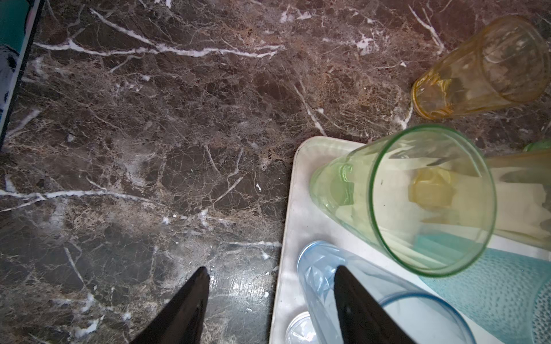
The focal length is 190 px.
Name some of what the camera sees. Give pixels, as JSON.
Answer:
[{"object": "blue glass", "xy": [316, 274]}]

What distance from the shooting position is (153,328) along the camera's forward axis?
0.200 feet

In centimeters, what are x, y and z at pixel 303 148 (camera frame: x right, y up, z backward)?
(4.2, 2.1, -24.7)

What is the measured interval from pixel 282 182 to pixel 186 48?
19.9cm

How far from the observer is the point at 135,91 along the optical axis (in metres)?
0.23

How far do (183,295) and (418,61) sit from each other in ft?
1.23

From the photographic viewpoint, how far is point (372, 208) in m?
0.11

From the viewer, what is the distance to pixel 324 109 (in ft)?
0.86

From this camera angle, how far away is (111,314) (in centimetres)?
21.7

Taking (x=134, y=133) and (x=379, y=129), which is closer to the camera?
(x=134, y=133)

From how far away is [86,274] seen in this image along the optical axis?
21.6cm

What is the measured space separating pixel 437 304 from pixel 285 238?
0.15 metres

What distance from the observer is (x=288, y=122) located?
0.833 ft

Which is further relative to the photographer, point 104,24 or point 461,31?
point 461,31

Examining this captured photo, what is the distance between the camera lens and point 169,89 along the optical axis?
0.785ft

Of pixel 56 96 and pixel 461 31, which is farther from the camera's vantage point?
pixel 461 31

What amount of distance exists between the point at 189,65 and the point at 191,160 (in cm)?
11.3

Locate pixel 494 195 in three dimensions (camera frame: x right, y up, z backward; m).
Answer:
(0.134, -0.017, -0.116)
